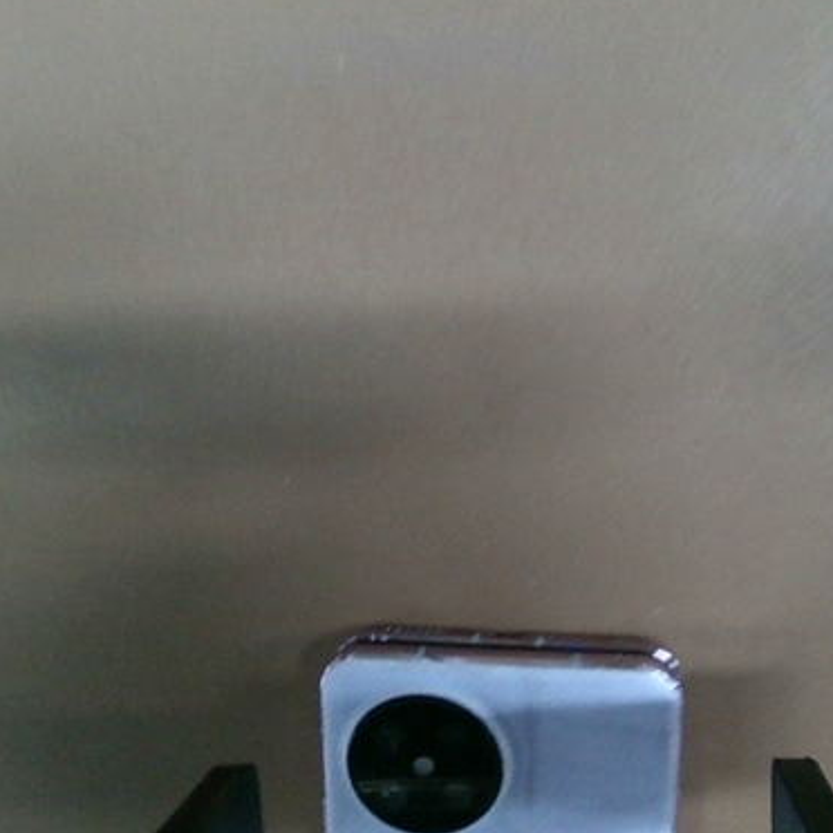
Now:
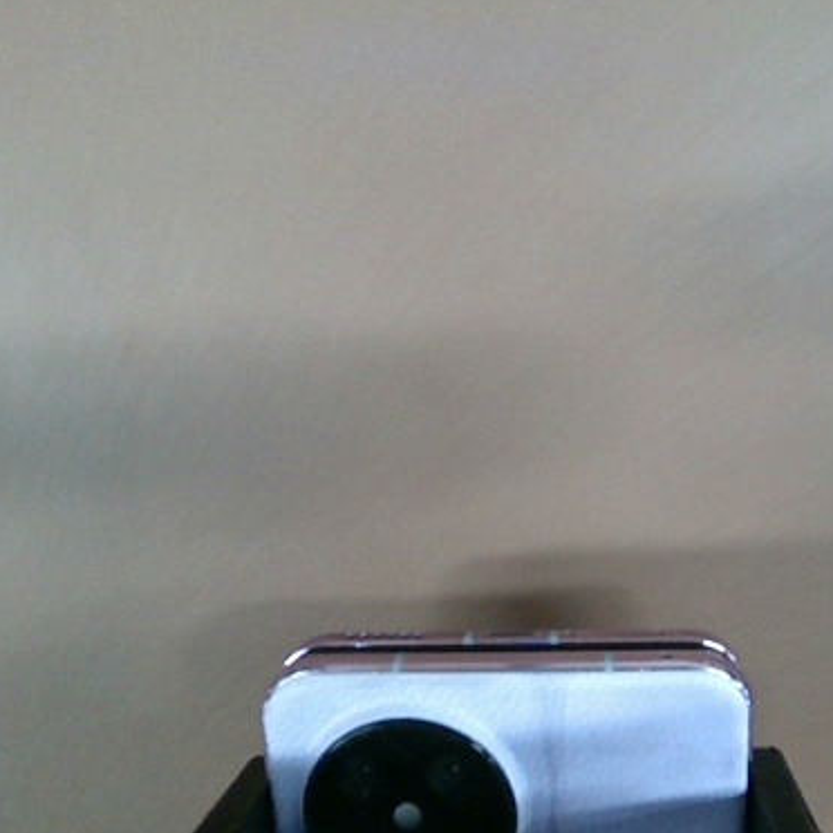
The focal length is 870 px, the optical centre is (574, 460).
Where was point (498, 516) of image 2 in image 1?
[703, 443]
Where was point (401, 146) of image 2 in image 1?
[654, 62]
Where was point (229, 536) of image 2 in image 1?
[436, 438]
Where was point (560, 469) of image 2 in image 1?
[772, 401]
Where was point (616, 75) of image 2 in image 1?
out of view
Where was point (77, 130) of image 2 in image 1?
[339, 23]
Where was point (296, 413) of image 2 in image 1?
[517, 321]
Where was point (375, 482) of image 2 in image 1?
[585, 398]
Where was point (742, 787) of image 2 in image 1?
moved
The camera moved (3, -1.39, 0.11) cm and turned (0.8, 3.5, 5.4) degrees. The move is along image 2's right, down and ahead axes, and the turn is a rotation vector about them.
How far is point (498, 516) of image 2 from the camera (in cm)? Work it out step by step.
Match in image 1: (703, 443)
Lens distortion: small
Corrected for the turn = (703, 443) rotated by (-0.8, -3.5, -5.4) degrees = (648, 446)
Disparity in x = 648 - 498 = 150 px
Pixels from centre = 648 - 574 = 74 px
Depth = (focal length * move right - pixels from centre * move ahead) / disparity = (870 * 3 - 74 * 0.11) / 150 = (2610 - 8.14) / 150 = 2601.86 / 150 = 17.3 cm
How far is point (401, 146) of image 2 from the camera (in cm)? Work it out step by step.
Match in image 1: (654, 62)
Lens distortion: small
Corrected for the turn = (654, 62) rotated by (-0.8, -3.5, -5.4) degrees = (564, 74)
Disparity in x = 564 - 401 = 163 px
Pixels from centre = 564 - 574 = -10 px
Depth = (focal length * move right - pixels from centre * move ahead) / disparity = (870 * 3 - (-10) * 0.11) / 163 = (2610 - (-1.1)) / 163 = 2611.1 / 163 = 16.0 cm
